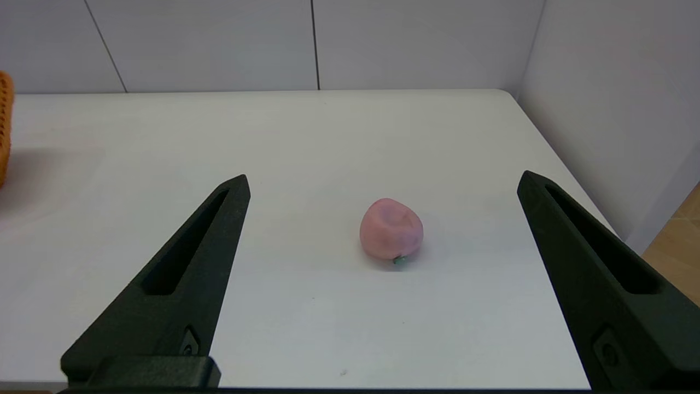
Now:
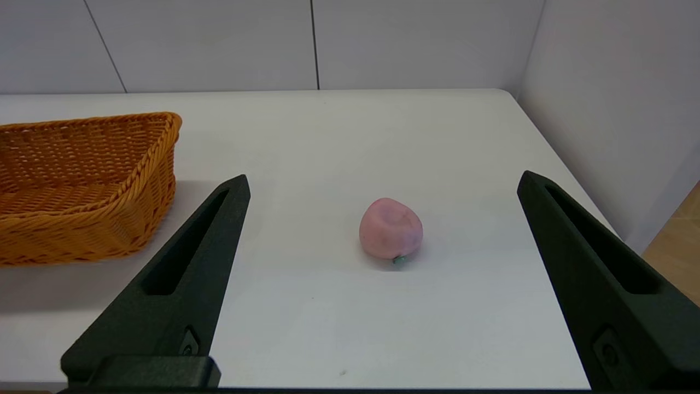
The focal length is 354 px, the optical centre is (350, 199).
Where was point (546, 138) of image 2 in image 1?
[546, 138]
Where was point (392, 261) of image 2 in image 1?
[393, 262]
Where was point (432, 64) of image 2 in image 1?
[433, 65]
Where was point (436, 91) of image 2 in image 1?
[436, 92]
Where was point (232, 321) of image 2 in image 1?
[231, 321]
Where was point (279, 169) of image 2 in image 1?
[279, 169]
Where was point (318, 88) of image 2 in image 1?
[318, 89]
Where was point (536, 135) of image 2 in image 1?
[536, 136]
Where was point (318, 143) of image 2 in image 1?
[318, 143]
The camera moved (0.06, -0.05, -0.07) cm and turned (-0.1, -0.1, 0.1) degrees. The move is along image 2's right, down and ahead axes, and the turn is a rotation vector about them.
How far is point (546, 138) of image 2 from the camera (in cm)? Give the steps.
Match in image 1: (546, 138)
Lens distortion: small
With the camera's turn undone = (546, 138) rotated by (0.1, 0.1, -0.1) degrees = (547, 137)
Disparity in x = 547 − 546 = 1 px, too small to triangulate
Estimated depth ≈ 58.0 cm
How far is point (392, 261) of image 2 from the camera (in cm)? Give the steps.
Match in image 1: (393, 262)
Lens distortion: small
With the camera's turn undone = (393, 262) rotated by (0.1, 0.1, -0.1) degrees = (394, 261)
Disparity in x = 394 − 392 = 2 px, too small to triangulate
Estimated depth ≈ 34.4 cm
